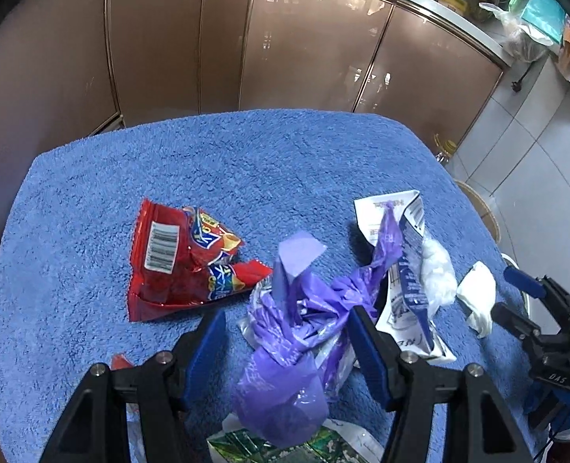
The range from the camera to the purple bag at <291, 335> is 103mm.
In this image, the depth of the red wrapper at <180, 260> is roughly 101mm.
The distance from the camera to pixel <381, 189> comes out to 231mm.
